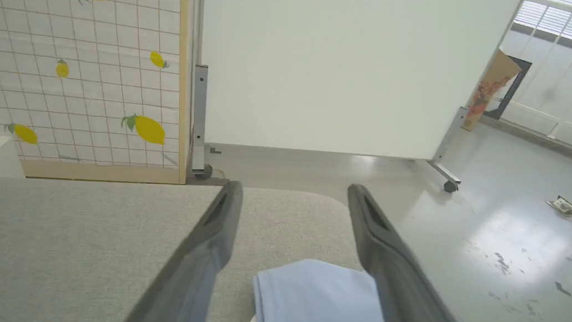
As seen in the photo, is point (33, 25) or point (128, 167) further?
point (128, 167)

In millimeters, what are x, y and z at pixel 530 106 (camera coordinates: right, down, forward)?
(2089, -464, 2301)

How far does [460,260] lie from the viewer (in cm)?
91.1

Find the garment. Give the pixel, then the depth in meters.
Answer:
(317, 309), 0.239 meters

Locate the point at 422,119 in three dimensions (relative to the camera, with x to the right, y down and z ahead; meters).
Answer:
(0.605, -0.181, 1.216)

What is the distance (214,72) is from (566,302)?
135.9 centimetres

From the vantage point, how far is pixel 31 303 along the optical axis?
0.696 feet

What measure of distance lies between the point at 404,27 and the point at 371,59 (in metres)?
0.151

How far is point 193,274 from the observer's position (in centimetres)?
7.3

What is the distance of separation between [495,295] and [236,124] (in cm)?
101.9

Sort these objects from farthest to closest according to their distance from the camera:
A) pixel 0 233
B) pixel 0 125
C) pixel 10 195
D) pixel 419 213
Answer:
pixel 419 213 > pixel 0 125 > pixel 10 195 > pixel 0 233

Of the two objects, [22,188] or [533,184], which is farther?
[533,184]

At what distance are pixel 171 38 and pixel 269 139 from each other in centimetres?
53.2

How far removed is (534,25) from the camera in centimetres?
224.1

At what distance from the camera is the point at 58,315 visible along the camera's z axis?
210 millimetres

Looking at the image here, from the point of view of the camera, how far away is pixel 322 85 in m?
1.041

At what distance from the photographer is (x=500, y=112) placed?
2375 millimetres

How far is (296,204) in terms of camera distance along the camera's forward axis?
1.387 feet
